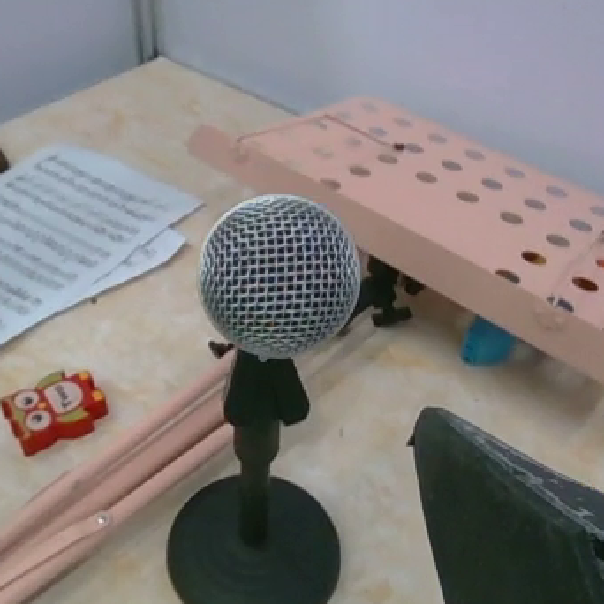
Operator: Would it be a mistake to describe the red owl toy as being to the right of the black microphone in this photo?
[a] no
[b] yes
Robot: [b] yes
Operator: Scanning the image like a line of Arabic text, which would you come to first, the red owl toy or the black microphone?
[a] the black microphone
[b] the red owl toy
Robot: [a] the black microphone
